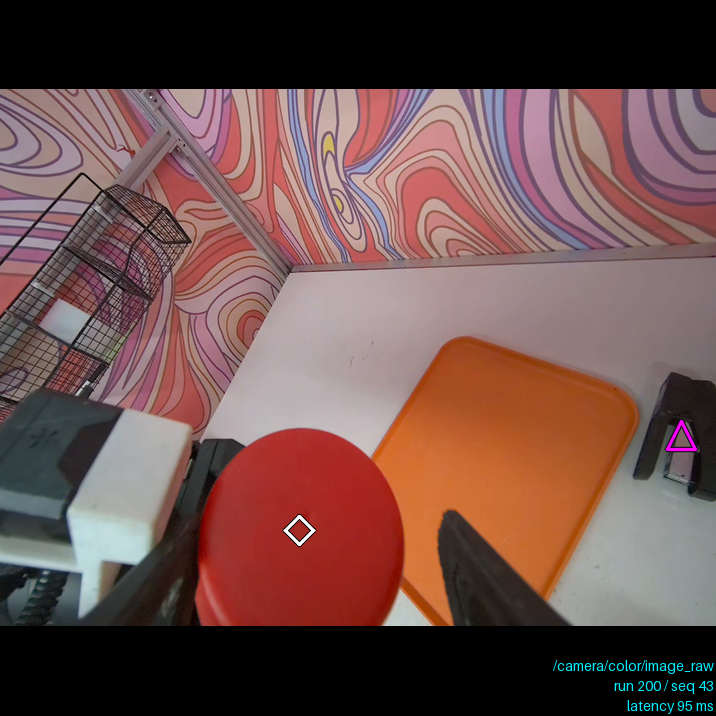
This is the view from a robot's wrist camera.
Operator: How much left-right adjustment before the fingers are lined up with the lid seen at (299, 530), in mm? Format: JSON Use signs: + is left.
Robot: {"left_mm": 8}
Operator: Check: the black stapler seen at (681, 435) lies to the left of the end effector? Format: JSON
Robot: {"result": false}
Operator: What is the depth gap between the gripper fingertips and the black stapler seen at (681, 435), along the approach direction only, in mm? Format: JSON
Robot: {"result_mm": 158}
